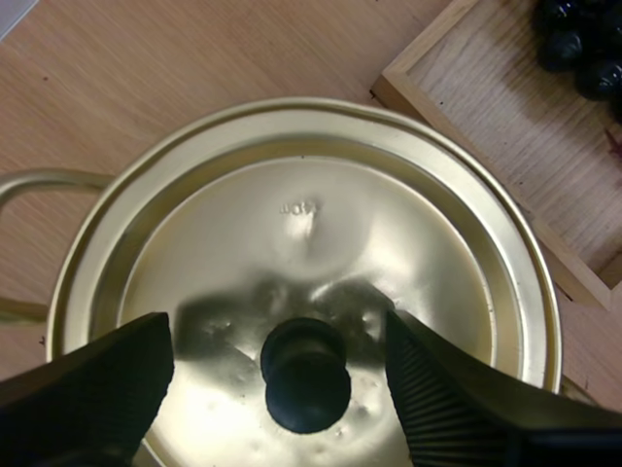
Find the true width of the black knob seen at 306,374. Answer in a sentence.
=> The black knob seen at 306,374 measures 2.2 cm across.
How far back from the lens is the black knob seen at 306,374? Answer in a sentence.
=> The black knob seen at 306,374 has a depth from the camera of 9.8 cm.
